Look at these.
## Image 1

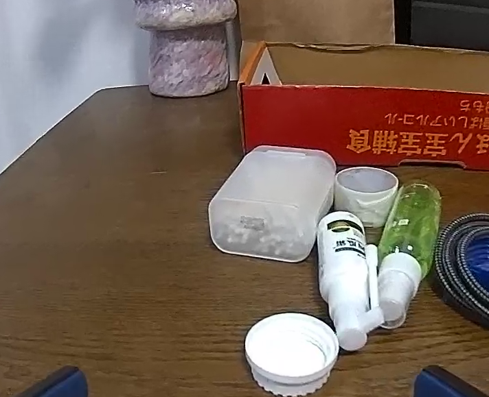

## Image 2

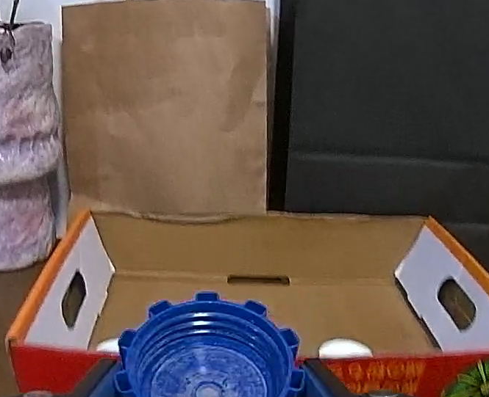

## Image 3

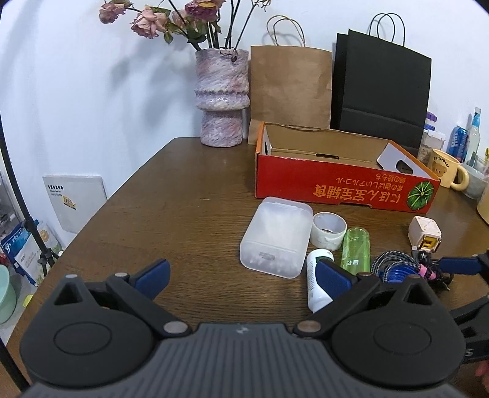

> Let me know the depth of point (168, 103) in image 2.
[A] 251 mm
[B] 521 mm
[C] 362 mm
[B]
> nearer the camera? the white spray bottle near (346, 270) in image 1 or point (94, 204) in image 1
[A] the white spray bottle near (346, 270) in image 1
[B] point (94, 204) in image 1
[A]
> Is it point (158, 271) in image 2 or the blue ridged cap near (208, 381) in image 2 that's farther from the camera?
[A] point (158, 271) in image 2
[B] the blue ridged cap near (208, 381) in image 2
[A]
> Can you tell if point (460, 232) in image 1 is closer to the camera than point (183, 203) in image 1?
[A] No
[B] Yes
[B]
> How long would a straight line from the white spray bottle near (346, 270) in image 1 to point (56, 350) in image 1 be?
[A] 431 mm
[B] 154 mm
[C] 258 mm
[B]
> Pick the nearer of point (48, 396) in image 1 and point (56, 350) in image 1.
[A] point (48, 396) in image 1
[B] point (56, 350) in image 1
[A]
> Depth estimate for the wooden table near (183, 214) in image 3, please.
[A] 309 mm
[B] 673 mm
[A]
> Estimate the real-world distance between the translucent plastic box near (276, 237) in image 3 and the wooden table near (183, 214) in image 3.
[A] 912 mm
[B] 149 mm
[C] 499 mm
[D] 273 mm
[B]
